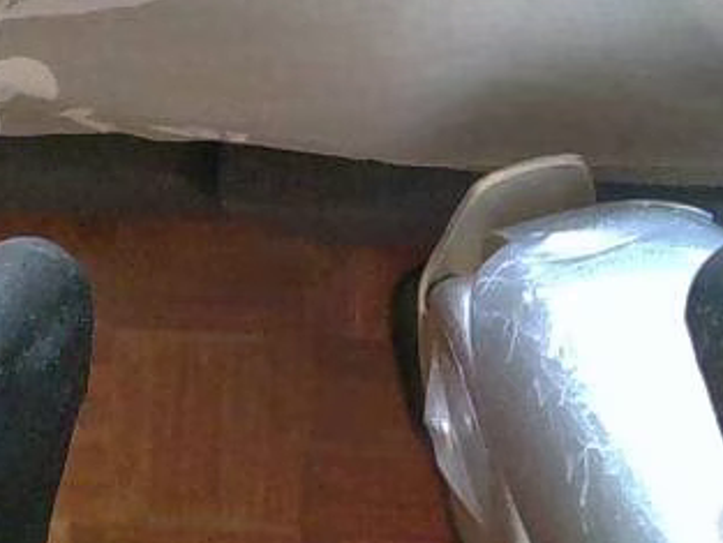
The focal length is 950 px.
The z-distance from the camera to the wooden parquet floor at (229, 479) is 0.66 metres.
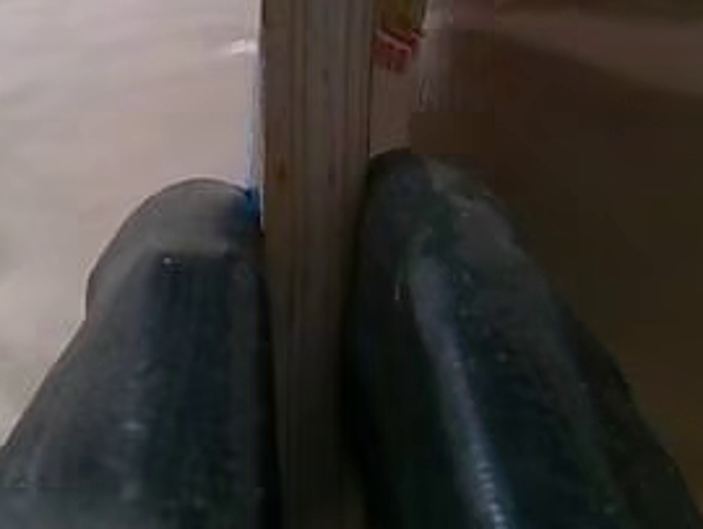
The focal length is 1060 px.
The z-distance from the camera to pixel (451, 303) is 0.07 metres.
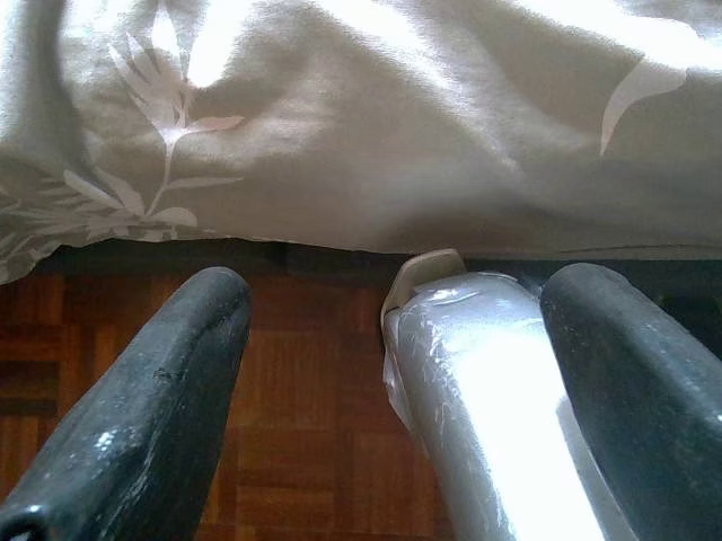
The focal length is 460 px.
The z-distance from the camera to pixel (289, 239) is 0.27 metres.
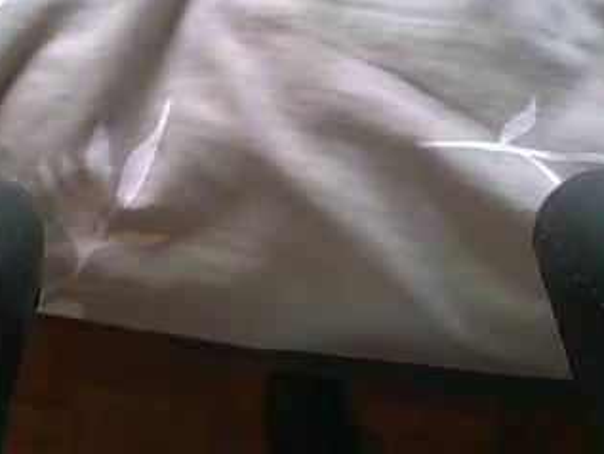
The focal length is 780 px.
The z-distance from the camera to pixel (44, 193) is 0.30 metres.
